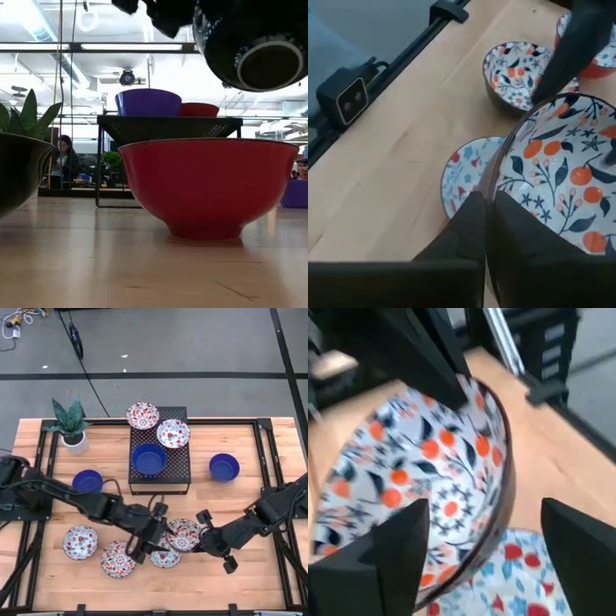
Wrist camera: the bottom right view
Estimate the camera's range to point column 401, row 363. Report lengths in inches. Measured from the camera, point column 401, row 363 is 5.3 in away.
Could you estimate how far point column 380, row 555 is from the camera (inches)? From the lens, point column 380, row 555 is about 2.5 in away.
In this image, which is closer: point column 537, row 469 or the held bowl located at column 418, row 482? Between point column 537, row 469 and the held bowl located at column 418, row 482, the one more in the foreground is the held bowl located at column 418, row 482.
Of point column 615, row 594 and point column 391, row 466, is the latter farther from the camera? Yes.
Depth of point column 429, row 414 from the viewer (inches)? The z-distance from the camera to point column 429, row 414 is 6.9 in.
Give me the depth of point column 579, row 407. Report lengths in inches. The depth at point column 579, row 407 is 67.7 in.
